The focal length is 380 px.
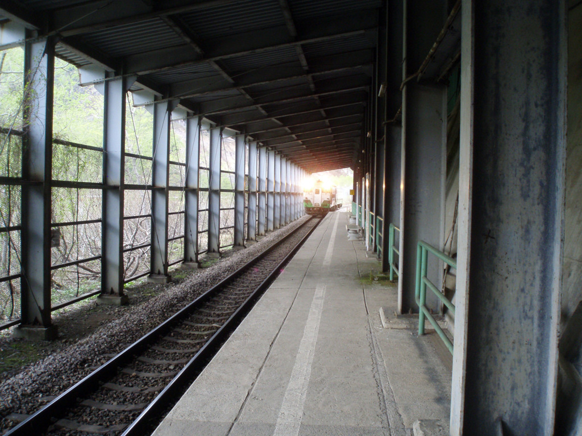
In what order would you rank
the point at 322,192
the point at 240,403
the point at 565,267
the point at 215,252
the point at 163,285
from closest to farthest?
the point at 565,267, the point at 240,403, the point at 163,285, the point at 215,252, the point at 322,192

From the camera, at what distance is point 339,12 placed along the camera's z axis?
812 centimetres

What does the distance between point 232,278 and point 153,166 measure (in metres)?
3.55

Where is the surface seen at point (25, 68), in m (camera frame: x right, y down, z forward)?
(-4.08, -2.29, 5.82)

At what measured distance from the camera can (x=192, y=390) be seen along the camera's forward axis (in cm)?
342

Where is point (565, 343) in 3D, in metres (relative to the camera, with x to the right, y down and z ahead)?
(1.76, 0.81, 2.43)

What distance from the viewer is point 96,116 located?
1084 cm

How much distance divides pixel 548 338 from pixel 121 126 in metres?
7.91

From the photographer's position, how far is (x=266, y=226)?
68.9 feet

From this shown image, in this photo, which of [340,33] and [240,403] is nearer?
[240,403]

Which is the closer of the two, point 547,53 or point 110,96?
point 547,53

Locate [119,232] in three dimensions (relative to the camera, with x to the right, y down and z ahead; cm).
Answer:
(-360, 30, 796)

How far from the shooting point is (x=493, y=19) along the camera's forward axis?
2.23 meters

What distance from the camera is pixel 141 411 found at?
3.86 meters

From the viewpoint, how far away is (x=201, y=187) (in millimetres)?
12930

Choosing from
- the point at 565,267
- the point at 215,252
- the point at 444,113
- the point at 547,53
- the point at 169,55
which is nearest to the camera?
the point at 547,53

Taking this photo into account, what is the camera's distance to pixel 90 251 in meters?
7.78

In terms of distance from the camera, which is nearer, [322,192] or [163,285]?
[163,285]

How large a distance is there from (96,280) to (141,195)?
8.20ft

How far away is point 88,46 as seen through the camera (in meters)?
7.00

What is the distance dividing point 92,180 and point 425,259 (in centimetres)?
642

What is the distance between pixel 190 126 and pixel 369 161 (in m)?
7.39

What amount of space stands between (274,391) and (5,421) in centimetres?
263
